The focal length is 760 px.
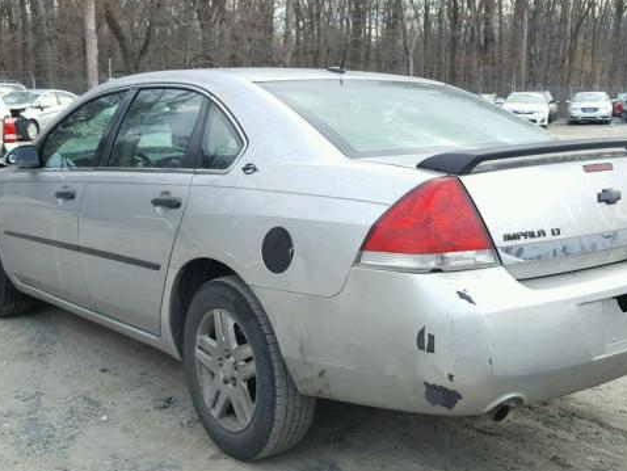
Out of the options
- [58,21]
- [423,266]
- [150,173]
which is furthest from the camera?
[58,21]

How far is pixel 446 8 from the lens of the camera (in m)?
47.3

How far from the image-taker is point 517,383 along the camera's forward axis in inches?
94.8

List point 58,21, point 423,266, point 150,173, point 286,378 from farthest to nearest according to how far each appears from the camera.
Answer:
point 58,21, point 150,173, point 286,378, point 423,266

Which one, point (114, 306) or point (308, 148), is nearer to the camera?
point (308, 148)

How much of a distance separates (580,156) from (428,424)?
1.42m

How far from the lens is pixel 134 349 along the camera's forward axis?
456 centimetres

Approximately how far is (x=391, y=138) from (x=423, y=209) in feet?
2.43

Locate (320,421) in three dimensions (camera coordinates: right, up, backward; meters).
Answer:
(0.03, -0.85, -3.52)

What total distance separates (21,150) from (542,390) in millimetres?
3335

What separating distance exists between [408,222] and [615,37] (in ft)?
183

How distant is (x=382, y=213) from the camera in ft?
8.25

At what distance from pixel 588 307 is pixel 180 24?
33165 millimetres

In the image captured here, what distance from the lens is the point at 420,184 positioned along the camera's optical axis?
8.20ft

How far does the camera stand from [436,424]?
3471 mm

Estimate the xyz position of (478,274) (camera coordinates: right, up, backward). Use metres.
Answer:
(0.53, -0.13, -2.43)

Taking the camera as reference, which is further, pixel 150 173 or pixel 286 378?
pixel 150 173

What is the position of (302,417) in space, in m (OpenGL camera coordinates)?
(-0.04, -0.70, -2.95)

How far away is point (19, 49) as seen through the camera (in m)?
41.6

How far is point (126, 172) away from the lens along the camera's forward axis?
3.73 metres

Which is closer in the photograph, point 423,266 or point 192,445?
point 423,266

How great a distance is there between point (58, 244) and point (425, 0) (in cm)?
4720

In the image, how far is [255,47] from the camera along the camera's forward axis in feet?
124
